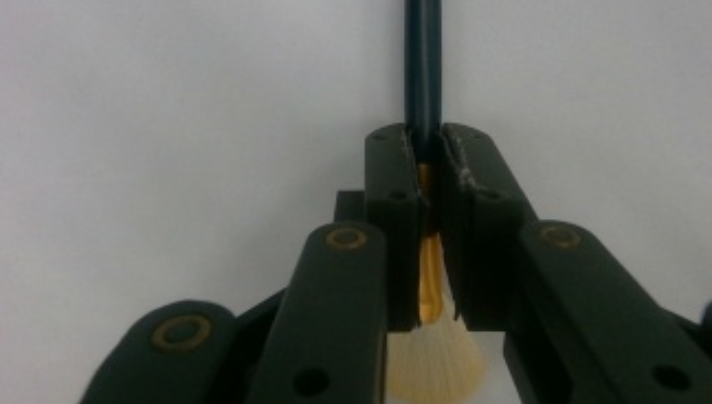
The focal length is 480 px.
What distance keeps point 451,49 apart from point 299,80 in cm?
3.5

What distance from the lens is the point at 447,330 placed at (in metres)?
0.108

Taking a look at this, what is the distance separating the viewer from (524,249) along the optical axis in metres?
0.068

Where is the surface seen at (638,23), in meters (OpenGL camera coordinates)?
(0.063, 0.040, -0.101)

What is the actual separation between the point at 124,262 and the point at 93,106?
38 millimetres

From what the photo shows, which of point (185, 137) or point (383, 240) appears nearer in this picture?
point (383, 240)

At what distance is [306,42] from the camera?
4.28 inches

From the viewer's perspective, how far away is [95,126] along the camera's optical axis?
117 millimetres

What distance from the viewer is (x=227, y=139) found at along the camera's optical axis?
4.49 inches

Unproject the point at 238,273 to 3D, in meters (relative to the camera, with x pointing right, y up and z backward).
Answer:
(-0.028, -0.017, -0.119)

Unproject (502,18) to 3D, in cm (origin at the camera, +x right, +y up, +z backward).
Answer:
(3.3, 4.1, -10.4)

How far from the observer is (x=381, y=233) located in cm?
7.2

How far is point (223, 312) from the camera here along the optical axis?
0.205 feet

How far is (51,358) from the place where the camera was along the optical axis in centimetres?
12.8

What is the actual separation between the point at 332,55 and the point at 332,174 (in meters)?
0.027

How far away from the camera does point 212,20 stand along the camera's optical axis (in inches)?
4.33

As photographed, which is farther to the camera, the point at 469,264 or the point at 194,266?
the point at 194,266

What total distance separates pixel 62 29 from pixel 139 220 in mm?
48

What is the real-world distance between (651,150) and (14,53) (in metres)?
0.150

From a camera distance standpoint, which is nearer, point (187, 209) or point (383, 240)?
point (383, 240)

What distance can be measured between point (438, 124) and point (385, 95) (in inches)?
0.59
